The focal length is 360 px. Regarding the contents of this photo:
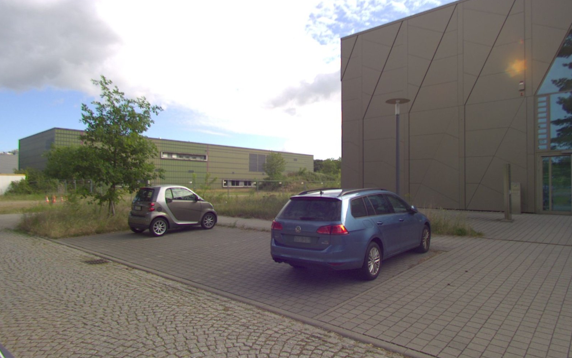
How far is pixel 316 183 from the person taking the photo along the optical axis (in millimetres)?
78929

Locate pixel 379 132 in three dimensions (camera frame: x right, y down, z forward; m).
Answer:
(5.20, -2.53, 20.04)

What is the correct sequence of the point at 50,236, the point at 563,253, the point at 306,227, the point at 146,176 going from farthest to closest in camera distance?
the point at 146,176, the point at 50,236, the point at 563,253, the point at 306,227

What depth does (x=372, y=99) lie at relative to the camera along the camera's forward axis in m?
20.4

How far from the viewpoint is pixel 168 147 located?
72224 millimetres

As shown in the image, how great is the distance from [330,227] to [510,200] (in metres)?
13.8

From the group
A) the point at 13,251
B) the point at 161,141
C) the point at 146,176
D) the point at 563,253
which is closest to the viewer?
the point at 563,253

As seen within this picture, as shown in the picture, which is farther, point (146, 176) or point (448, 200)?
point (448, 200)

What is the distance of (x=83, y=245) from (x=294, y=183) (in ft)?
206

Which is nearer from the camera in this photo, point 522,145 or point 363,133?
point 522,145

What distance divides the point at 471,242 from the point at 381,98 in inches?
493

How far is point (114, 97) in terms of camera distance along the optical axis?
13590mm

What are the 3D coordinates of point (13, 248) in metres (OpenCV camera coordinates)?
(-7.01, 1.73, 9.36)

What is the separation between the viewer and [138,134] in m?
14.6

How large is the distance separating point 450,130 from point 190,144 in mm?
65123

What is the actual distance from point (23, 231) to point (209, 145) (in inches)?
2661

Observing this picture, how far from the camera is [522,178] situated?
15.4 meters

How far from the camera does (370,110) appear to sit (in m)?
20.4

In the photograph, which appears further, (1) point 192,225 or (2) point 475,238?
(1) point 192,225

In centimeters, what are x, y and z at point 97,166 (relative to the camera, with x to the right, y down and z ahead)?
(-668, -42, 1287)

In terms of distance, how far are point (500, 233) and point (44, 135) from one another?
70.0m

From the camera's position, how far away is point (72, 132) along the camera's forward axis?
59.3m

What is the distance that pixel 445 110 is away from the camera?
1768 centimetres
